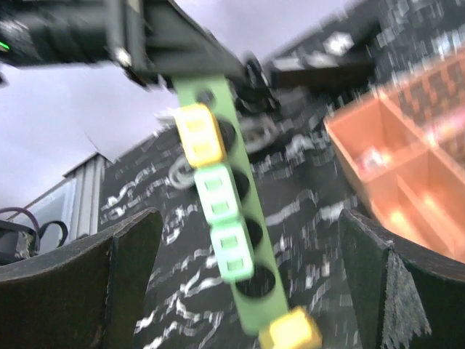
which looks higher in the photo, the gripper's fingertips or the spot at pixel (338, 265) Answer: the gripper's fingertips
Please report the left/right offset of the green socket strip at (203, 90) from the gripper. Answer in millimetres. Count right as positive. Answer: -42
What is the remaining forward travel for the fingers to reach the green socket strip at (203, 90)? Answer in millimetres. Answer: 145
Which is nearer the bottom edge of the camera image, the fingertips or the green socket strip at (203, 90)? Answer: the fingertips
